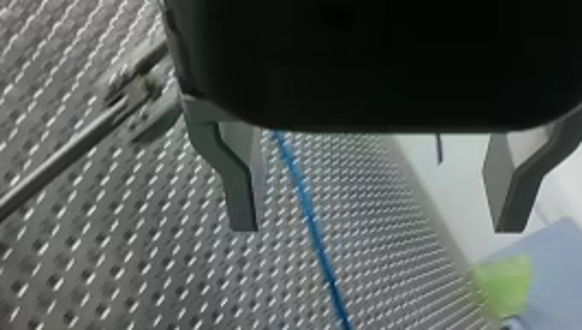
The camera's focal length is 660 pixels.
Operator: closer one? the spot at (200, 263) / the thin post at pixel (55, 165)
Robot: thin post at pixel (55, 165)
